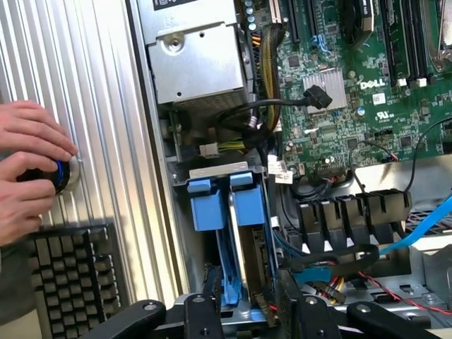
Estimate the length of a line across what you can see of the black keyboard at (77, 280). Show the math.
Physical size ≈ 12.1 cm
Endpoints: (35, 288), (122, 272)
Apparent size = √((122 - 35)² + (288 - 272)²) = 88 px
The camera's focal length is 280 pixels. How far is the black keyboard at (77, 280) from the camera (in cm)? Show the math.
Distance from the camera = focal length × physical size / apparent size = 280 × 12.1 / 88 = 38.5 cm
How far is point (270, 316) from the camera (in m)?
0.20
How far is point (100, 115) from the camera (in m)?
0.39
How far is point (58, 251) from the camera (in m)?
0.37
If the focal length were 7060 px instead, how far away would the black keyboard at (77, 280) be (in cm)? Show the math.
Distance from the camera = focal length × physical size / apparent size = 7060 × 12.1 / 88 = 970.8 cm
